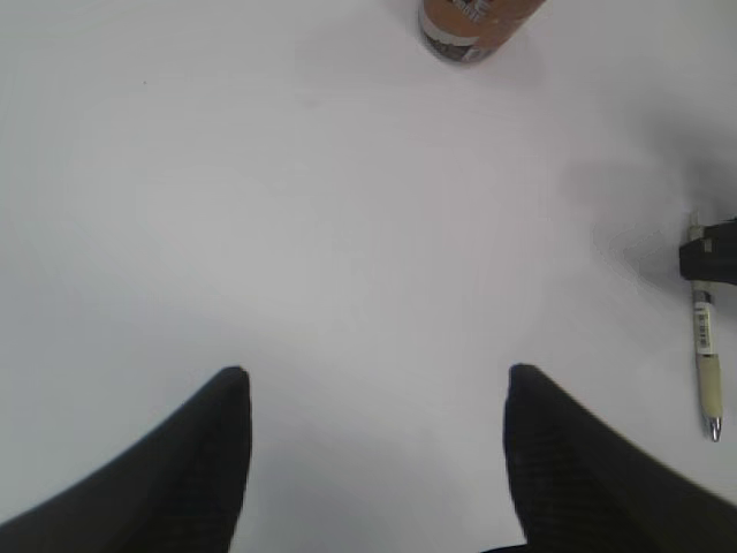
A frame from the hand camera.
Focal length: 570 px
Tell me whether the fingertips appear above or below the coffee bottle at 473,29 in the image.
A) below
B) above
A
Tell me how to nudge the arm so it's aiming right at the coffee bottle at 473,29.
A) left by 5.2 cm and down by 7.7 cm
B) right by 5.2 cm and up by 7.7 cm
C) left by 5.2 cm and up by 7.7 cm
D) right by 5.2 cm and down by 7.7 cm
B
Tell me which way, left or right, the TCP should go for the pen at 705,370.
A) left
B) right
B
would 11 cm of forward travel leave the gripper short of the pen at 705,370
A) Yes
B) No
A
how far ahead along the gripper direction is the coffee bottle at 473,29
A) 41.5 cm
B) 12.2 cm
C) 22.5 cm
C
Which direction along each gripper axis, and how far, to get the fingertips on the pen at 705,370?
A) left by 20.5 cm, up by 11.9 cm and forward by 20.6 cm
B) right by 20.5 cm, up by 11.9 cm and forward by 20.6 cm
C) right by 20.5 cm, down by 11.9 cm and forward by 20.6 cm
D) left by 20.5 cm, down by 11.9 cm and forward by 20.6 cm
C
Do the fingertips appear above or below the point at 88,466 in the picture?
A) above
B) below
A
